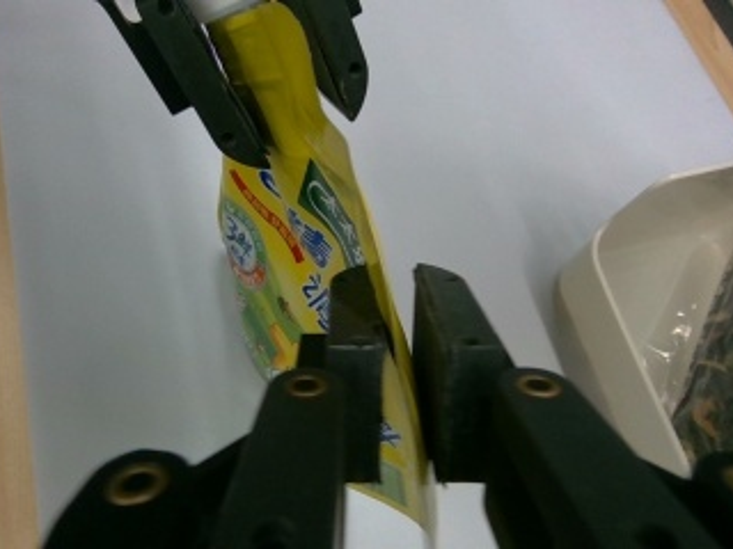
What distance is there between the spot at 406,374 and the spot at 179,37?
[a] 17.8 centimeters
[b] 4.0 centimeters
[c] 8.5 centimeters
[d] 1.9 centimeters
Answer: [c] 8.5 centimeters
Any idea how far the spot at 225,300 is from the spot at 711,314?
[a] 26.6 centimeters
[b] 13.3 centimeters
[c] 9.4 centimeters
[d] 18.8 centimeters
Answer: [a] 26.6 centimeters
The spot at 179,37 is how far from the camera?
[a] 10.5 centimeters
[b] 5.1 centimeters
Answer: [a] 10.5 centimeters
Of the spot at 406,374 and the spot at 534,360, which sits deeper in the scene?
[a] the spot at 406,374
[b] the spot at 534,360
Answer: [b] the spot at 534,360
Quick sanity check: the spot at 225,300 more than 60 centimeters out from the camera?
[a] No
[b] Yes
Answer: [a] No
Please tell me whether the spot at 686,113 or the spot at 711,314 is farther from the camera.
[a] the spot at 711,314
[b] the spot at 686,113
Answer: [b] the spot at 686,113
